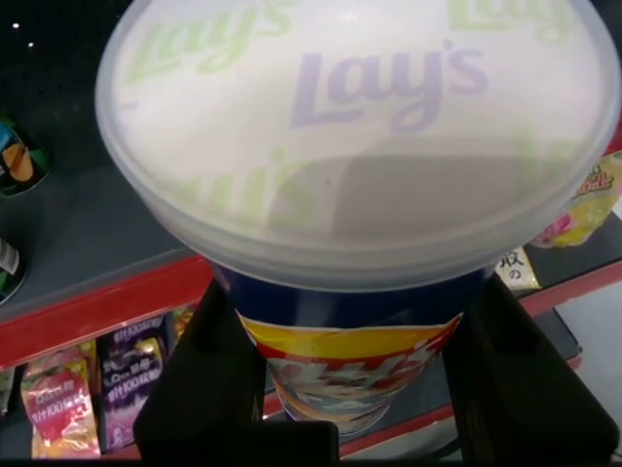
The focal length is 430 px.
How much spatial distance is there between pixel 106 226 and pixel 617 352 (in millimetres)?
1294

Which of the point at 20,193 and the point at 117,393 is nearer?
the point at 20,193

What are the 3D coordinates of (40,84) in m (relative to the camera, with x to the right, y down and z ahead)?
(-0.316, -0.173, 0.502)

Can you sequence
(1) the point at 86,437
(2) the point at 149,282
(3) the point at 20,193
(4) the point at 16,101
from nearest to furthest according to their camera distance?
1. (2) the point at 149,282
2. (3) the point at 20,193
3. (4) the point at 16,101
4. (1) the point at 86,437

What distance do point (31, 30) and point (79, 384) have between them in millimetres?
539

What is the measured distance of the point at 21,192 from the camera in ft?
1.414

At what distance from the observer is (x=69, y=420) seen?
2.280 ft

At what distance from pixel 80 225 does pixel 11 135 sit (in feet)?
0.362

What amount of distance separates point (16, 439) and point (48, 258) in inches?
21.65

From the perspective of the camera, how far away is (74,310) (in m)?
0.348

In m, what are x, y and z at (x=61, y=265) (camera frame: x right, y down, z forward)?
(-0.214, 0.028, 0.364)

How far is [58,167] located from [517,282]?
2.220ft

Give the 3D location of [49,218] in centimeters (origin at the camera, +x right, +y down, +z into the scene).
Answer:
(-24.6, -1.4, 40.2)

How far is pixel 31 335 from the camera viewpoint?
1.157 feet

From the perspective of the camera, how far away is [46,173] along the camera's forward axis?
17.21 inches

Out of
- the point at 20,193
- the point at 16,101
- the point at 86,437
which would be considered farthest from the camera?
the point at 86,437

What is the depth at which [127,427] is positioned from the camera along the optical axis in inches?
26.50

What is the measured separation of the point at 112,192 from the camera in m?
0.407

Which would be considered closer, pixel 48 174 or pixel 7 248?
pixel 7 248

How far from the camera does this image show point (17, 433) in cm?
72.3

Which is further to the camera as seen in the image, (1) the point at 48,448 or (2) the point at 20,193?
(1) the point at 48,448

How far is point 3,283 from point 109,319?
8.9 centimetres

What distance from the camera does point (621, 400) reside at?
1061mm
